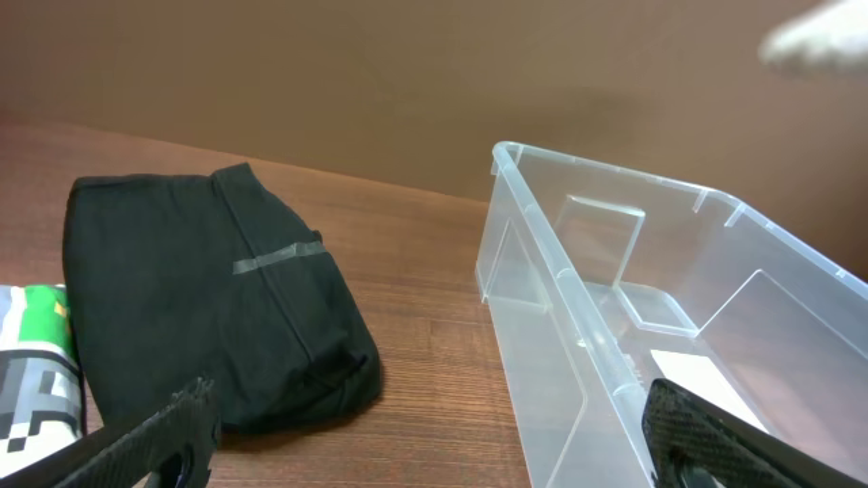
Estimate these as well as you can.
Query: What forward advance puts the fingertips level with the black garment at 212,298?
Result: 17.2 cm
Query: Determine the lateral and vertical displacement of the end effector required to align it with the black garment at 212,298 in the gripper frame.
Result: 14.6 cm left, 8.7 cm down
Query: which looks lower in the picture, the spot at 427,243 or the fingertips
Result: the fingertips
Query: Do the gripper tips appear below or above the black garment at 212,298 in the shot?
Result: below
